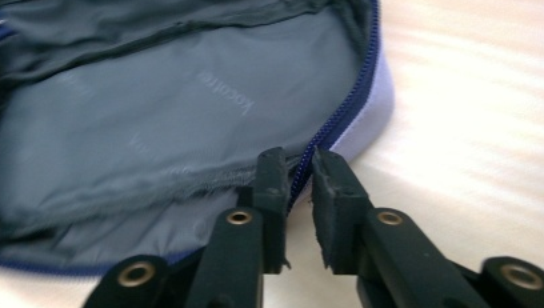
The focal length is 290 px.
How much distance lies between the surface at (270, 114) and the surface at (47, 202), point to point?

12.6 centimeters

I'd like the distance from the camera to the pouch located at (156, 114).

16.4 centimeters

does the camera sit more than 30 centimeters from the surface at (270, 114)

nope

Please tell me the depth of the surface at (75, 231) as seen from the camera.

14.0 centimeters

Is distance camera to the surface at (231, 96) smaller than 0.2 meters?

yep

